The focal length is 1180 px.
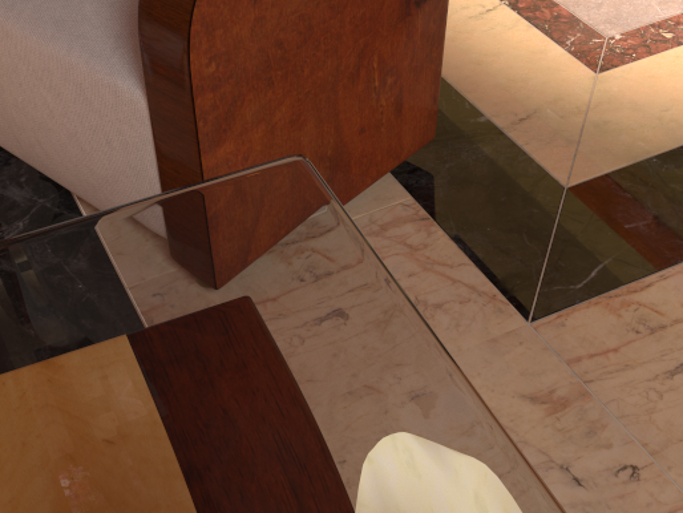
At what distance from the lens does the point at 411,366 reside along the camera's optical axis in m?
1.02

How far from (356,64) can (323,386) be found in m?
0.83

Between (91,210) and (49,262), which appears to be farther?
(91,210)

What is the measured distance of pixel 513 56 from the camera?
2.27 meters

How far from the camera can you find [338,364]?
1.03m

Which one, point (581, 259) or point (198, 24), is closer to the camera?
point (198, 24)

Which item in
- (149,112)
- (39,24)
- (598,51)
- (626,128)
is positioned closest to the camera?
(149,112)

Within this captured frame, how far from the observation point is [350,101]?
1.76 m

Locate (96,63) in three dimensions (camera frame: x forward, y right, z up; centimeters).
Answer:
(165, -35, 28)

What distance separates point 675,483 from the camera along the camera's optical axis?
5.04 feet

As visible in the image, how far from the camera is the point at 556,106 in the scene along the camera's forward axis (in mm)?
2141

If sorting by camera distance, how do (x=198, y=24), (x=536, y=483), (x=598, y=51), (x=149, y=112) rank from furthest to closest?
(x=598, y=51) > (x=149, y=112) > (x=198, y=24) > (x=536, y=483)

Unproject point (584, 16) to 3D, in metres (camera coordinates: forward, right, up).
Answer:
(2.37, 0.48, 0.48)

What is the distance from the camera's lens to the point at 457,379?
1011mm

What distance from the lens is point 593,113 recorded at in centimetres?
212

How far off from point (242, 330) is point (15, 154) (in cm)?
105

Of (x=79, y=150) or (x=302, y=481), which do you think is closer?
(x=302, y=481)

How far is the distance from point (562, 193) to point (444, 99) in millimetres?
327

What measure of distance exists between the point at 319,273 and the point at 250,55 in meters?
0.52

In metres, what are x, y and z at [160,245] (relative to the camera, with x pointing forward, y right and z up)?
(1.15, -0.18, 0.01)

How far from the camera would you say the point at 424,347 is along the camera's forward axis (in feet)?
3.41

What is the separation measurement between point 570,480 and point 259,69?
0.66 m

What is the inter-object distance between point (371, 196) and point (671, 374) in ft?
1.84
